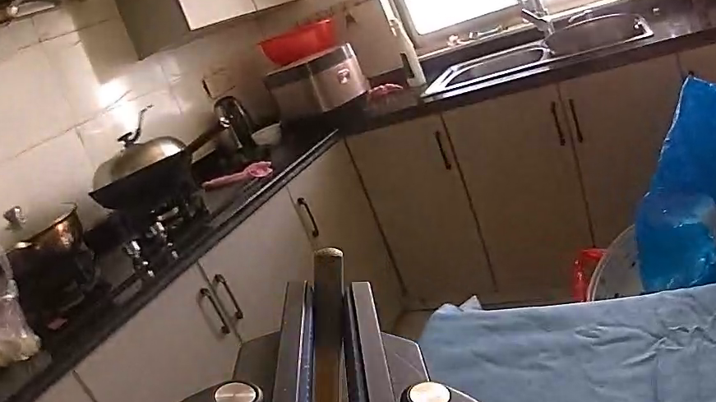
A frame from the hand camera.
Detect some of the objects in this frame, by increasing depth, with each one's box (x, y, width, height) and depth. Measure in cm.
1. metal cooking pot: [2, 203, 82, 76], 99.4 cm
2. metal cooking pot: [91, 105, 105, 106], 123.1 cm
3. black wok: [90, 147, 108, 66], 128.1 cm
4. stainless steel sink: [425, 14, 228, 82], 129.1 cm
5. silver rice cooker: [264, 44, 105, 79], 161.0 cm
6. black electric kettle: [214, 95, 44, 60], 186.0 cm
7. red plastic basin: [258, 18, 79, 48], 193.5 cm

